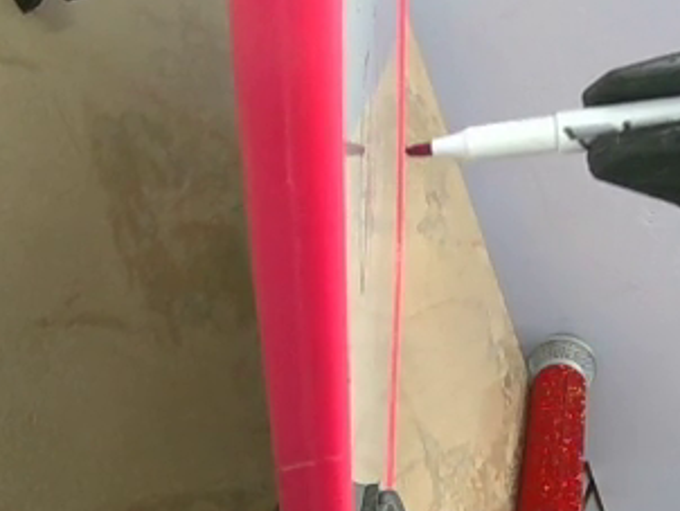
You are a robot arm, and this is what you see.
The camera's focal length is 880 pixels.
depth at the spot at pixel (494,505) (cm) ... 50.2
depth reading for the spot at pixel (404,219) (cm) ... 51.9
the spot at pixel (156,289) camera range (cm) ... 29.2
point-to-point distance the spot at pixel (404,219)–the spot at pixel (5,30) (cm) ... 28.5
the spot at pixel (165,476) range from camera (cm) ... 26.5
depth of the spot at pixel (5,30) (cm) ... 27.2
